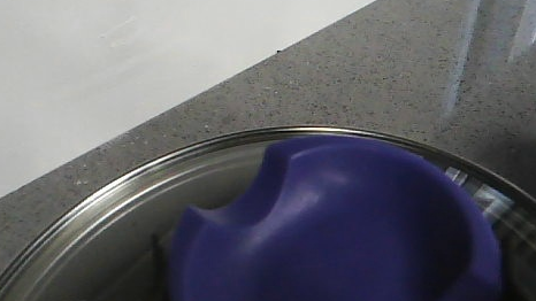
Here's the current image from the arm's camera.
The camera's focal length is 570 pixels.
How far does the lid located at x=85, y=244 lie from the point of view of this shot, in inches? 6.6 inches.
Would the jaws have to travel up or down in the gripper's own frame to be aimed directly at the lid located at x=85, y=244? Down.
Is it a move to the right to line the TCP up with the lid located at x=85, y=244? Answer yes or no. No.
